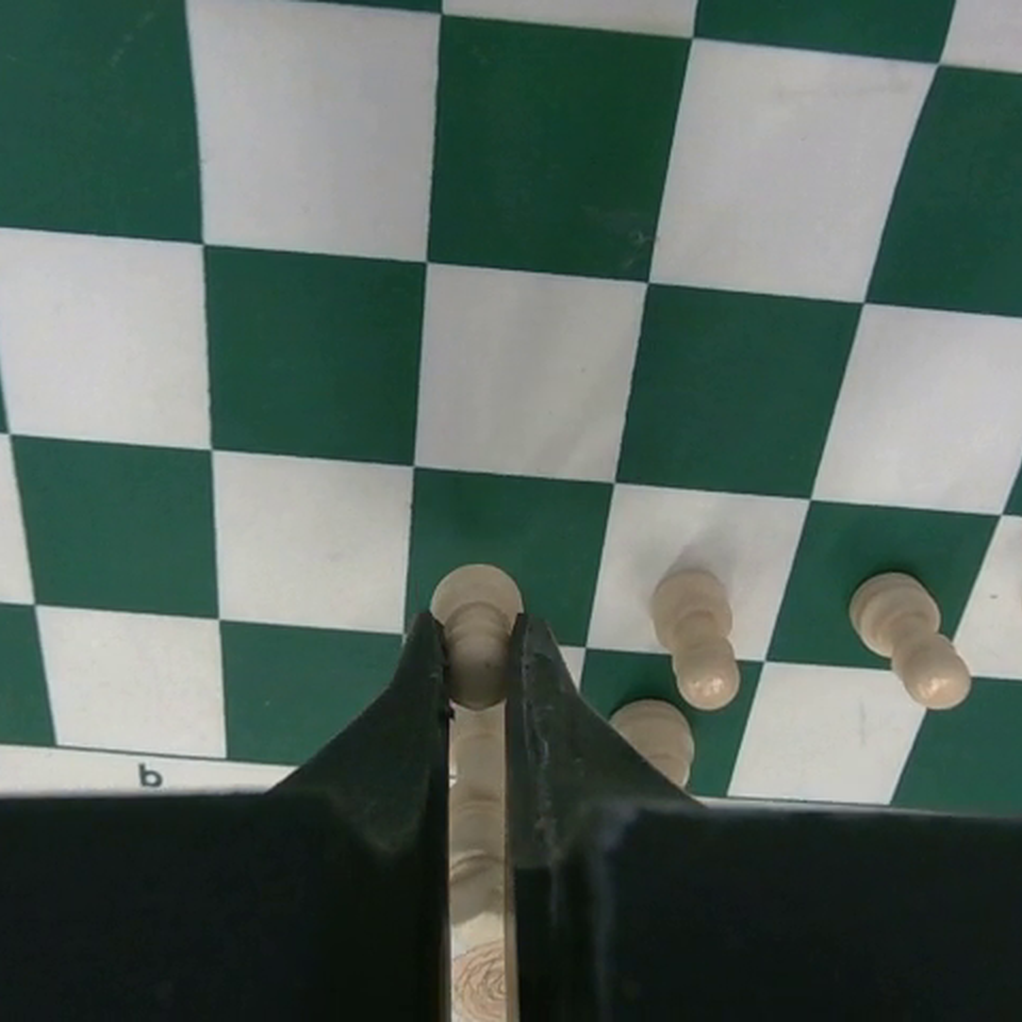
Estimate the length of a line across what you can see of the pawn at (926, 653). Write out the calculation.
True size ≈ 2.8 cm
Edge pixels: (865, 581), (964, 699)
Size in pixels = √((964 − 865)² + (699 − 581)²) = 154 px
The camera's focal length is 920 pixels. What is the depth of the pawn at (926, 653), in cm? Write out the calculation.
Distance = focal length × true size / size in pixels = 920 × 2.8 / 154 = 16.7 cm
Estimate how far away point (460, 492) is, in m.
0.172
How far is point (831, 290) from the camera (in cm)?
15.4
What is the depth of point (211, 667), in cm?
19.1
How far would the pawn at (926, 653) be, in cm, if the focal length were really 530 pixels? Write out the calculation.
Distance = focal length × true size / size in pixels = 530 × 2.8 / 154 = 9.6 cm
